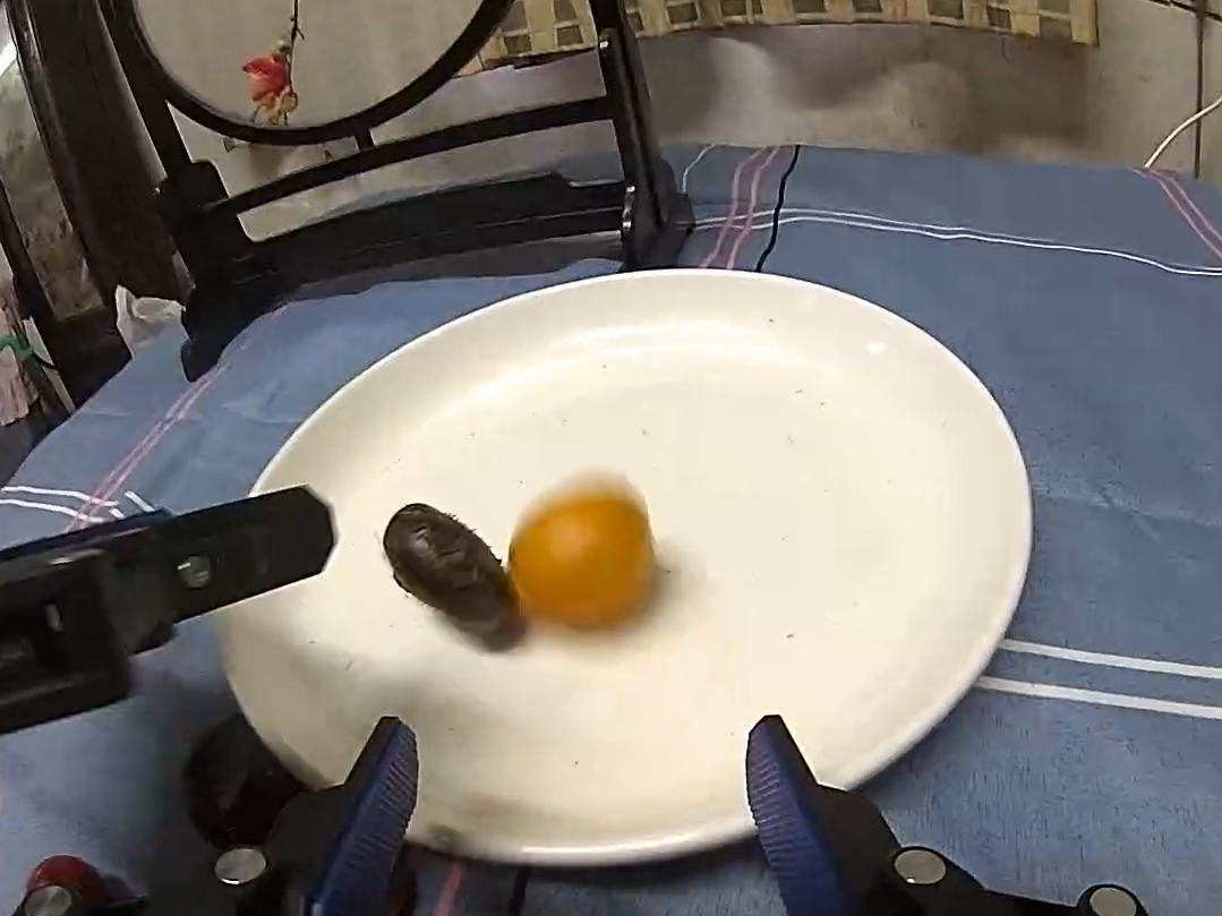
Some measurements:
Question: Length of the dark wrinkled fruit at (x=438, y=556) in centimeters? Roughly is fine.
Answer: 4

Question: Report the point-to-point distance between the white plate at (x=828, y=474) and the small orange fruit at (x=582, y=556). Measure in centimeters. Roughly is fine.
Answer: 10

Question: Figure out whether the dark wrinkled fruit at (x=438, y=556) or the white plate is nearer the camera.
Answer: dark wrinkled fruit

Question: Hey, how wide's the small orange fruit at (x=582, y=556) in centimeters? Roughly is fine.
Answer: 4

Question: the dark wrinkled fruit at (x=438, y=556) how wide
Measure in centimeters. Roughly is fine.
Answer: 2

